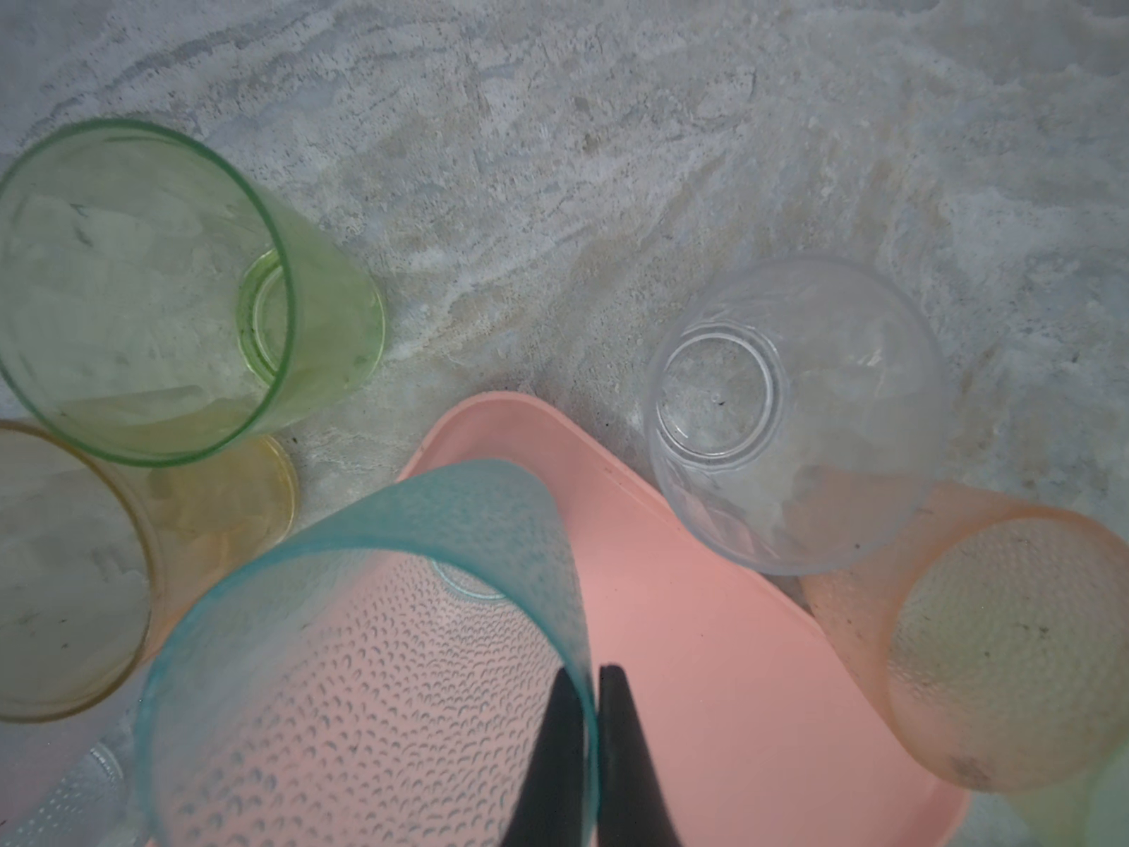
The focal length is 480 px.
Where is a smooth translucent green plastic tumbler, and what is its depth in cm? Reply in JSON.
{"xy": [180, 319], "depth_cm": 18.6}
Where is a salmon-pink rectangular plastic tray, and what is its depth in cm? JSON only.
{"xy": [782, 766], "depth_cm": 20.8}
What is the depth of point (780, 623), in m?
0.201
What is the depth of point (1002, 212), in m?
0.186
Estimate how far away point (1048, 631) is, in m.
0.145
